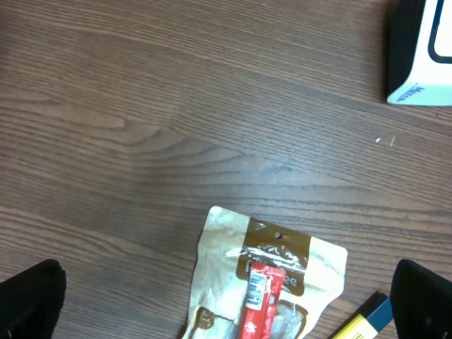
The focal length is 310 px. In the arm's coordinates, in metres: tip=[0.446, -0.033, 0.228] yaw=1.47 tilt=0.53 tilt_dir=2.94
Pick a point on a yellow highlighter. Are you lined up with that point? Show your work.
Yellow highlighter: pixel (369, 321)
Spot straight below the gripper: (210, 217)
Error right in the picture ≈ 0.165 m
Error up in the picture ≈ -0.105 m
Picture right, in the arm's axes = (cos(yaw), sin(yaw)) = (cos(1.47), sin(1.47)) = (0.101, 0.995)
Picture up, in the arm's axes = (-sin(yaw), cos(yaw)) = (-0.995, 0.101)
Move = error right * picture right + error up * picture up = 0.165 * (0.101, 0.995) + (-0.105) * (-0.995, 0.101) = (0.121, 0.154) m
New position = tip + move = (0.446, -0.033) + (0.121, 0.154) = (0.567, 0.121) m
Distance to move = sqrt(0.121^2 + 0.154^2) = 0.196 m
Lined up (within 0.02 m)? 0.196 >= 0.02, so no
